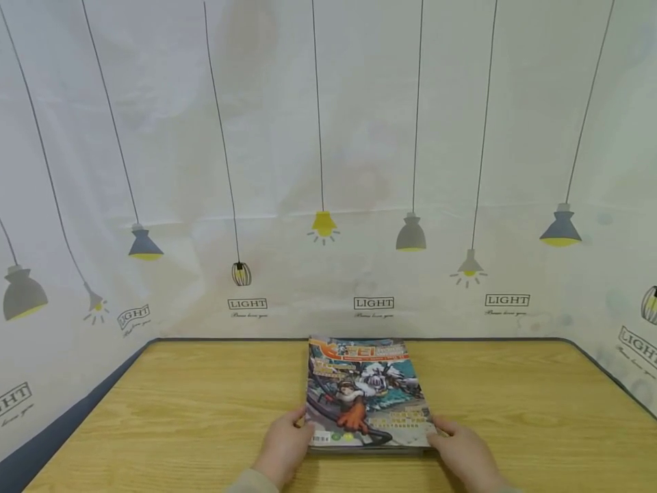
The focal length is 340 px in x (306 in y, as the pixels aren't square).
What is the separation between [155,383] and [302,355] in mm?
313

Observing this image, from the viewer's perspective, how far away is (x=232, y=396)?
65.5 centimetres

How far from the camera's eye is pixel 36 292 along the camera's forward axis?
53.2 cm

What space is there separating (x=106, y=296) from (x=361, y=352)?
55.4cm

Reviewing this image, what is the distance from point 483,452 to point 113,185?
0.793m

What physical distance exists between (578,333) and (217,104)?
0.894 m

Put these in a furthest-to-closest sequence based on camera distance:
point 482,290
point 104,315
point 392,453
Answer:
point 482,290 > point 104,315 > point 392,453

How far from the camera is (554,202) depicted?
71.4 cm

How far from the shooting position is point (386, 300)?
31.17 inches

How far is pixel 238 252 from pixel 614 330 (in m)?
0.746

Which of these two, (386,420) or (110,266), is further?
(110,266)

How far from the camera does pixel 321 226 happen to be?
2.396 ft

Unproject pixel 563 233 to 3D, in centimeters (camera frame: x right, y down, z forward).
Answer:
(47.2, -2.9, 72.2)

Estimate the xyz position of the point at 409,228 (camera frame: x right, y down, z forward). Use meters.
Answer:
(0.170, -0.042, 0.738)

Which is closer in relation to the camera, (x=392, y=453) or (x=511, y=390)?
(x=392, y=453)

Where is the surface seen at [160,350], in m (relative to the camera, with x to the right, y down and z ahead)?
(-0.404, 0.277, 0.801)

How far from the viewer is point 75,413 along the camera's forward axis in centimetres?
60.2

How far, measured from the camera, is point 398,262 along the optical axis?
30.06 inches

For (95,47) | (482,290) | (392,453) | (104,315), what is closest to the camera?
(392,453)

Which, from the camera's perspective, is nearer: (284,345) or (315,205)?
(315,205)

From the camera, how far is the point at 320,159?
0.682 metres

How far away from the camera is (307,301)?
0.791 metres

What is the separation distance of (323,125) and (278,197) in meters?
0.179
